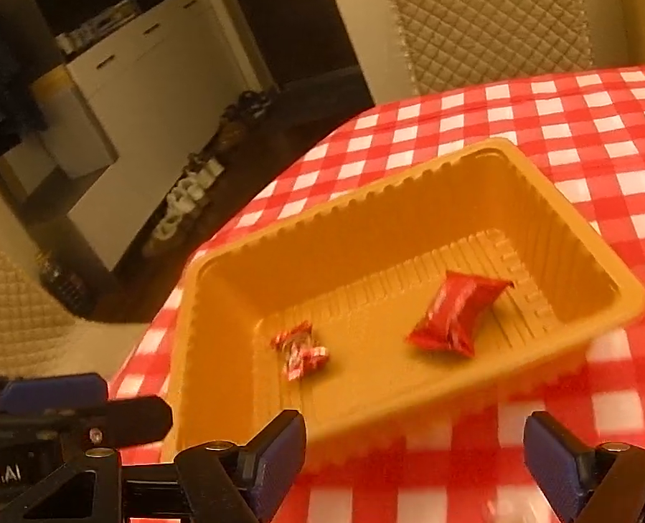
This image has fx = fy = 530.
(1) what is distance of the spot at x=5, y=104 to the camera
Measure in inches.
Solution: 72.3 inches.
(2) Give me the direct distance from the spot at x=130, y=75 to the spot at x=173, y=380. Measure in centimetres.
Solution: 236.4 centimetres.
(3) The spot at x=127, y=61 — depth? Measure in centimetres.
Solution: 230.7 centimetres.
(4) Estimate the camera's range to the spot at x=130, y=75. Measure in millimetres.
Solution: 2330 millimetres.
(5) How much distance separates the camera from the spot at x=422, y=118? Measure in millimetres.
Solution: 612 millimetres.
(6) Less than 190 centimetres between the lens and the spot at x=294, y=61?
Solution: No.
